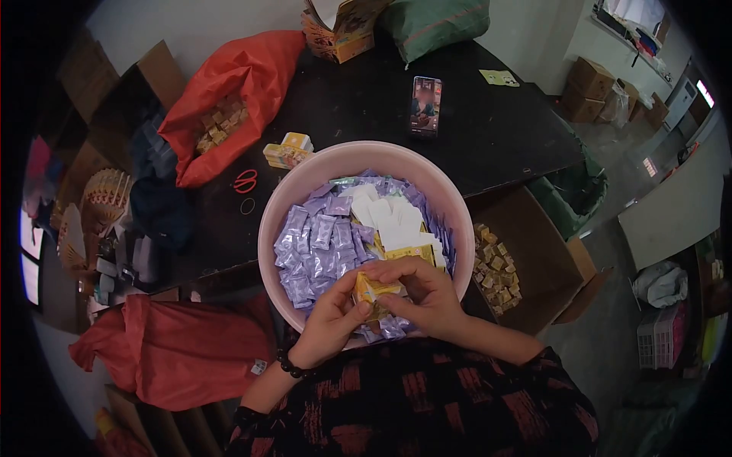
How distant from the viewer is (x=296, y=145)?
1.759ft

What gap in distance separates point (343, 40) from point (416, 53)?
0.922 feet

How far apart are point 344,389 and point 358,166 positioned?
35.9 cm

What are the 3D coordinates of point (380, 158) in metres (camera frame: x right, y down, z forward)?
(-0.002, -0.122, 0.399)

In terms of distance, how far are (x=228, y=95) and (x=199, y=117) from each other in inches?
6.23

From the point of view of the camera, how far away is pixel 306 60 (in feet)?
2.594

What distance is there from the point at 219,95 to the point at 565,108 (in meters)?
2.006

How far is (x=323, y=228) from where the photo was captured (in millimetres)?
384

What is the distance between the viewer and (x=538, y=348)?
0.932ft

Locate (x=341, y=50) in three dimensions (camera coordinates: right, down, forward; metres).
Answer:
(-0.156, -0.680, 0.704)

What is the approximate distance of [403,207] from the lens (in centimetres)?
37.2

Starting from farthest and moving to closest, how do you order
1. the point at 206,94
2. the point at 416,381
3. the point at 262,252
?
the point at 206,94
the point at 262,252
the point at 416,381

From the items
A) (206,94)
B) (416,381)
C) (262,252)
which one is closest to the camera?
(416,381)

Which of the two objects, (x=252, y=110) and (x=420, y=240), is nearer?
(x=420, y=240)

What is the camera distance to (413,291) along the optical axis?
0.970 ft

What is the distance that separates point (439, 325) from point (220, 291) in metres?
1.278

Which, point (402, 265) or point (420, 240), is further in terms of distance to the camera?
point (420, 240)

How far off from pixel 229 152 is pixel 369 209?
510 mm

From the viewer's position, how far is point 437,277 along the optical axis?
0.247 metres

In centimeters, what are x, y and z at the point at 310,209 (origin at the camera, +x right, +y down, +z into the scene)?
(-12.3, -3.2, 39.2)

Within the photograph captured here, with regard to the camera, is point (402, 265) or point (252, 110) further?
point (252, 110)

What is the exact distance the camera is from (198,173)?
21.17 inches

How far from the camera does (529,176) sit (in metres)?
0.525
